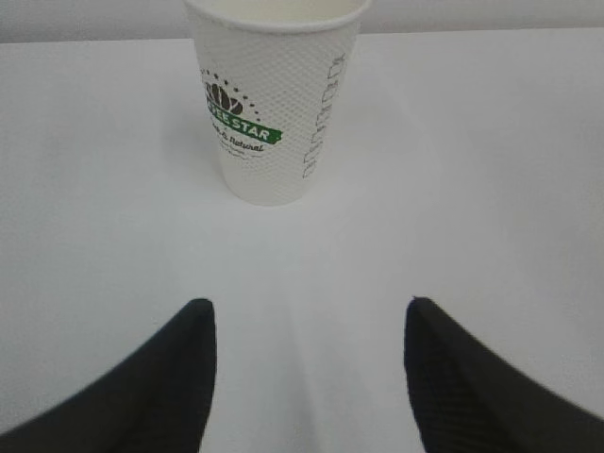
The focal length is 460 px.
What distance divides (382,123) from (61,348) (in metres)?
0.260

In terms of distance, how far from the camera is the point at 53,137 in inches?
12.28

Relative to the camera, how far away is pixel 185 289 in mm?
238

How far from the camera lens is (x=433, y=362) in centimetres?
9.5

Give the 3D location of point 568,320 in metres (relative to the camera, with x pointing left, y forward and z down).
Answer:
(-0.139, 0.244, 0.057)

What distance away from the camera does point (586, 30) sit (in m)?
0.516

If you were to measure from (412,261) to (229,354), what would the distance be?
114 millimetres

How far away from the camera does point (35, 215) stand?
10.38 inches

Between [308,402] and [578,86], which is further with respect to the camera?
[578,86]

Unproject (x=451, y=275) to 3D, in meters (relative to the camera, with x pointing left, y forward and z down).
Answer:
(-0.083, 0.259, 0.035)

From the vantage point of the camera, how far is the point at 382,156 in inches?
12.96

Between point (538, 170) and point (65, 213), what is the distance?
1.019 feet

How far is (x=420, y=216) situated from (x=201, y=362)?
0.213 meters

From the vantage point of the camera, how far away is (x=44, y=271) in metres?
0.238

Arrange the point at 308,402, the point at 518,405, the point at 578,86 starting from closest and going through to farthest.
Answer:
the point at 518,405 → the point at 308,402 → the point at 578,86

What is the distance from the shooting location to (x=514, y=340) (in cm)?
23.3

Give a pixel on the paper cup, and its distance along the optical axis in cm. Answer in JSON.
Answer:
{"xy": [275, 105], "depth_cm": 22.3}

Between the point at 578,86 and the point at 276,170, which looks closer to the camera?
the point at 276,170
